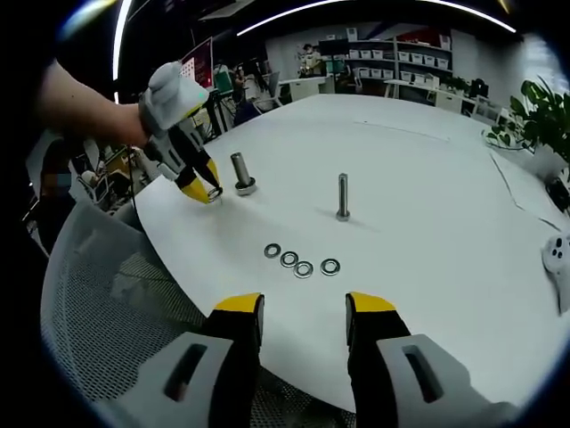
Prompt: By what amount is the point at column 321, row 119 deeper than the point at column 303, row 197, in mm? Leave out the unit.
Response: 298

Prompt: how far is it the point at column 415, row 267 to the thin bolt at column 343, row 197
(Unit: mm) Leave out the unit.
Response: 113

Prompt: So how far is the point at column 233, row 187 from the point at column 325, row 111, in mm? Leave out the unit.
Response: 514

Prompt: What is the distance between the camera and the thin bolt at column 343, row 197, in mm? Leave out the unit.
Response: 209

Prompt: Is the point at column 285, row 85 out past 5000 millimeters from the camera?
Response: Nope.

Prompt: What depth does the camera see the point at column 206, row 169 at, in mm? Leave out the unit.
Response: 269

